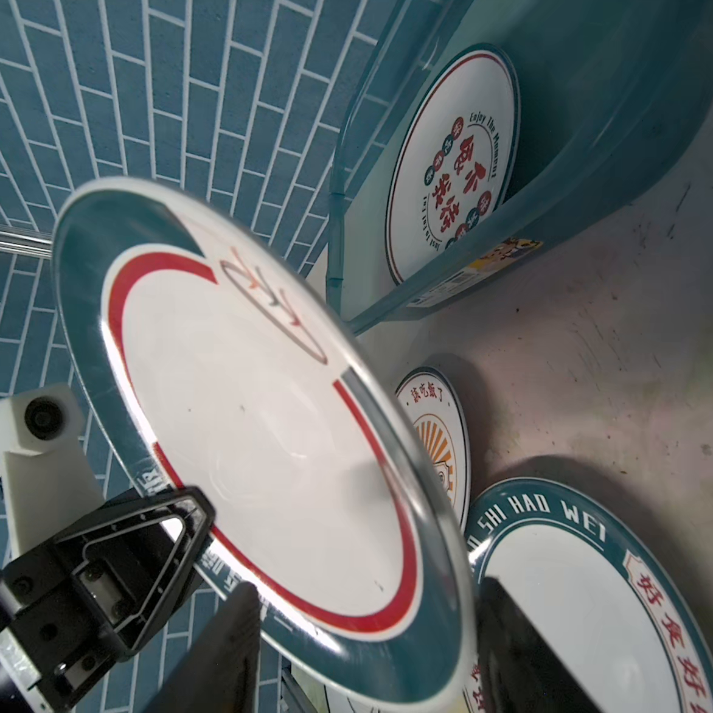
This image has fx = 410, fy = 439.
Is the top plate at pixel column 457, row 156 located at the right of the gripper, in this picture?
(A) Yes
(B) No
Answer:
(A)
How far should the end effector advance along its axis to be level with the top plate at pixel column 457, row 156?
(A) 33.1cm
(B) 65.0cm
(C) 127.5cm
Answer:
(A)
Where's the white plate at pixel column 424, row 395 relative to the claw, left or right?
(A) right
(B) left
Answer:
(A)
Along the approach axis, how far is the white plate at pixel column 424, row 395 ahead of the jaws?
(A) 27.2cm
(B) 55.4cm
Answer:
(A)
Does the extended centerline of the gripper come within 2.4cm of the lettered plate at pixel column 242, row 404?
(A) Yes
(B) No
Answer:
(B)
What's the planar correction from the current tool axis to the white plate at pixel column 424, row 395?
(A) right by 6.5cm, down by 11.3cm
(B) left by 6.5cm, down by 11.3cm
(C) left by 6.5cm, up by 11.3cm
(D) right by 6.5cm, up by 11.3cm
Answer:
(A)
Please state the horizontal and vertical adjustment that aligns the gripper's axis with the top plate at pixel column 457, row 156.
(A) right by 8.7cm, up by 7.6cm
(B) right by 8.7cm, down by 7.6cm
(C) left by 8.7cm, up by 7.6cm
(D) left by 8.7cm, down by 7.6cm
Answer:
(A)
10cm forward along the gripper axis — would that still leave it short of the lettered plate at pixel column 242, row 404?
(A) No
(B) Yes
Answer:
(A)
